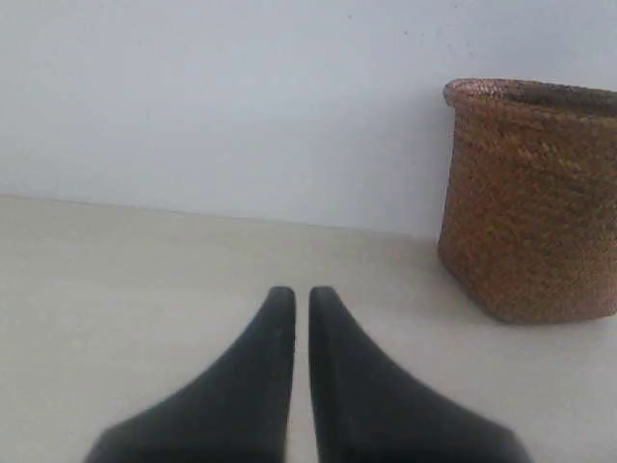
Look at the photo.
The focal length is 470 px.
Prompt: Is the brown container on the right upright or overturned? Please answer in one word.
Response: Upright

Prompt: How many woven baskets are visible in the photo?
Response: One basket

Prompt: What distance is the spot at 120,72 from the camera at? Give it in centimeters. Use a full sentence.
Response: Looking through the camera, the spot at 120,72 is about 60.0 cm away.

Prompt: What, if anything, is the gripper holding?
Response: Nothing

